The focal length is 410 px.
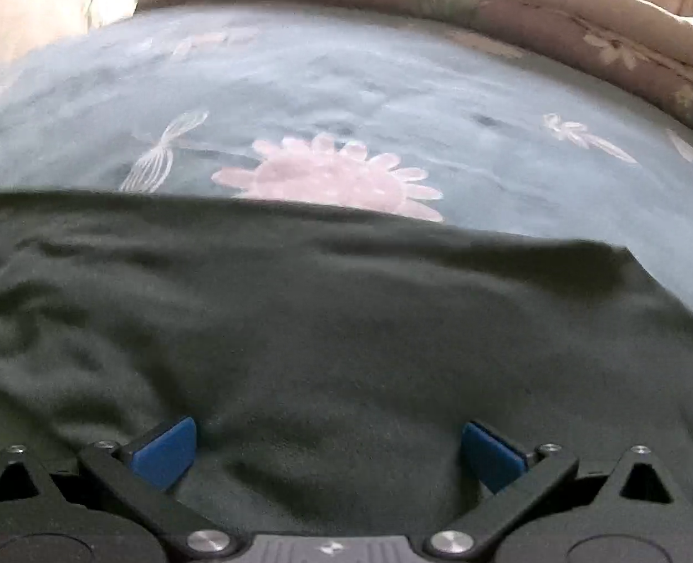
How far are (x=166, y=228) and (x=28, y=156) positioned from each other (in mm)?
250

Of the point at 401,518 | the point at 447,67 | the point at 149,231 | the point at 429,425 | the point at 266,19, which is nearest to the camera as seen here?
the point at 401,518

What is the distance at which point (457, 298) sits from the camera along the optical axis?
184 millimetres

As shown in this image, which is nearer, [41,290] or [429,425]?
[429,425]

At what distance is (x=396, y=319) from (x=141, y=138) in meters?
0.269

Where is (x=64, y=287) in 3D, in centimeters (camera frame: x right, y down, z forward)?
(-14.4, -0.1, 17.7)

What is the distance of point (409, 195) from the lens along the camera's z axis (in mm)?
262

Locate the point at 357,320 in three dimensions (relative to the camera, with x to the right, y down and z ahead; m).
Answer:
(0.004, 0.016, 0.172)

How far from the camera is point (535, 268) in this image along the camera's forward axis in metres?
0.199

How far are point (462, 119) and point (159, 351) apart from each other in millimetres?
336

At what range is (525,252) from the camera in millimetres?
203

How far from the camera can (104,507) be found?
0.222ft

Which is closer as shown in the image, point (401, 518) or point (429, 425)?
point (401, 518)

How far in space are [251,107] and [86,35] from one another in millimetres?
818

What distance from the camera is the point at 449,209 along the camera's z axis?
254mm

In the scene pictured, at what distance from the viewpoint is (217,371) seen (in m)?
0.152

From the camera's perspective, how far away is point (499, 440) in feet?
0.364

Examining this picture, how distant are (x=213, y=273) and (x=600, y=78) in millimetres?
846

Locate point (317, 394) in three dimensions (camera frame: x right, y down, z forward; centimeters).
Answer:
(-1.1, 4.2, 14.9)

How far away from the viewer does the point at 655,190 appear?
325 mm

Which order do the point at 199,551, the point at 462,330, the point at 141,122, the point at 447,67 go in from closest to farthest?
the point at 199,551 < the point at 462,330 < the point at 141,122 < the point at 447,67

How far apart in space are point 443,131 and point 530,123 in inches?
4.74

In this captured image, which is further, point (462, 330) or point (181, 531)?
point (462, 330)
